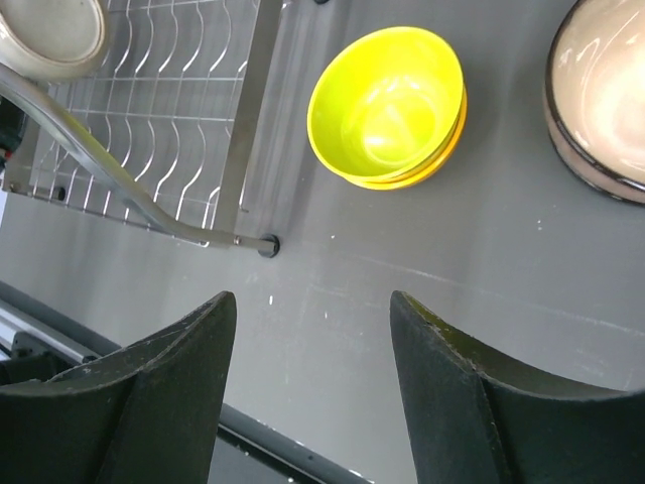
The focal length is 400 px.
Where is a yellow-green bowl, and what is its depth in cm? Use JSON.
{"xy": [386, 100], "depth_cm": 32.1}
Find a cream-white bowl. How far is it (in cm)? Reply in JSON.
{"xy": [52, 39], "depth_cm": 42.2}
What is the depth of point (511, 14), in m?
0.313
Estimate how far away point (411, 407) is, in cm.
11.4
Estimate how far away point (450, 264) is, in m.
0.317
